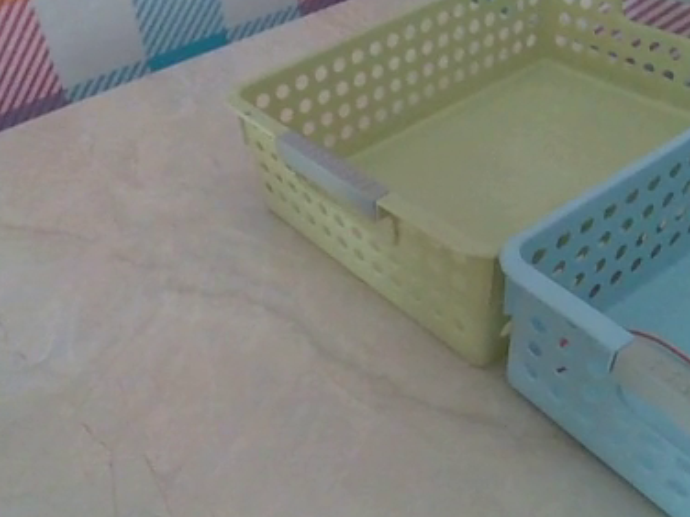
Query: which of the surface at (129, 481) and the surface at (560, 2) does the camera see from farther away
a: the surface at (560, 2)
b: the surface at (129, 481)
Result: a: the surface at (560, 2)
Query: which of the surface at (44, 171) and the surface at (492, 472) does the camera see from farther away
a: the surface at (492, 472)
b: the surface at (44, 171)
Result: b: the surface at (44, 171)
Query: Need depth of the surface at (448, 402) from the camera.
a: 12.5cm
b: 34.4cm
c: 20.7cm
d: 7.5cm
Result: b: 34.4cm
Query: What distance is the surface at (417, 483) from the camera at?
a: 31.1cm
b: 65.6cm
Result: a: 31.1cm
